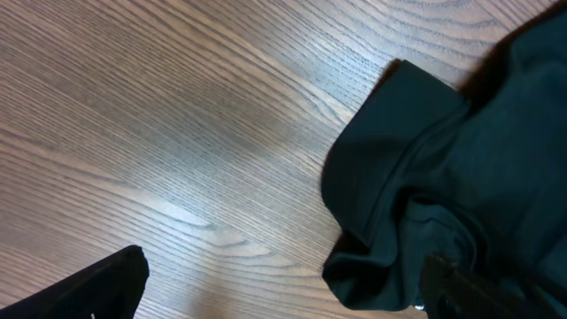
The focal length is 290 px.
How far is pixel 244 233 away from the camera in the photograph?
0.289 meters

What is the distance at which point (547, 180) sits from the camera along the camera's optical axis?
0.289m

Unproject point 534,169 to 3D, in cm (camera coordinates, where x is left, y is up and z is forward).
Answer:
(-25.0, -1.0, 28.5)

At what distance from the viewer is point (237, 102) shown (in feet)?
0.797

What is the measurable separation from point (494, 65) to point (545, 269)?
0.251 metres

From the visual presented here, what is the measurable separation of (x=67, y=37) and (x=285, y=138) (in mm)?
187

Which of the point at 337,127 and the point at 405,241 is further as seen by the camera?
the point at 405,241

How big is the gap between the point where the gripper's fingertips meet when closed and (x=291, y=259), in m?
0.220

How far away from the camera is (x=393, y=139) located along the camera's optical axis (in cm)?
26.0

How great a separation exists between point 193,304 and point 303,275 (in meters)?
0.126

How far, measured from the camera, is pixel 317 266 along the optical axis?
12.17 inches

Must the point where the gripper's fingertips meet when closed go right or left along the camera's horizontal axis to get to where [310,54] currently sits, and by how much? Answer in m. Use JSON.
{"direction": "right", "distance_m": 0.022}

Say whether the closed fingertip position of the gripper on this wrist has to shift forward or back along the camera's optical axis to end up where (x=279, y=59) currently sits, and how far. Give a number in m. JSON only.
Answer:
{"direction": "forward", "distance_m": 0.138}

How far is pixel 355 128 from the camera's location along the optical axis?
0.842 ft

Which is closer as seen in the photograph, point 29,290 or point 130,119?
point 130,119

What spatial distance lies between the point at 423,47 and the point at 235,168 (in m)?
0.192

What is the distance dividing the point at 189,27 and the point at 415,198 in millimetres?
253

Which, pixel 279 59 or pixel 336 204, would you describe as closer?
pixel 279 59

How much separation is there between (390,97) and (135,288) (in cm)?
23.0

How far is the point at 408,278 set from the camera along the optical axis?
285 millimetres

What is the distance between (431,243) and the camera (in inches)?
11.52

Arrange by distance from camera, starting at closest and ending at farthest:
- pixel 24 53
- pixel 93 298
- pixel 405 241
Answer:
1. pixel 93 298
2. pixel 24 53
3. pixel 405 241

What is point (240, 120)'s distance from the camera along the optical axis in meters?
0.248

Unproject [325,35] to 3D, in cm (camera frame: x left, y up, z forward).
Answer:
(-3.2, 9.9, 22.9)

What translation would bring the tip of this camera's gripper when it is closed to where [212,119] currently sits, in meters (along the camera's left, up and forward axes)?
(0.061, 0.069, 0.151)

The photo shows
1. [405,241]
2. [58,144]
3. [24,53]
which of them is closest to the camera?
[24,53]

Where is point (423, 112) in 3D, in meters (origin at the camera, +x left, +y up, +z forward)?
(-0.121, 0.042, 0.252)
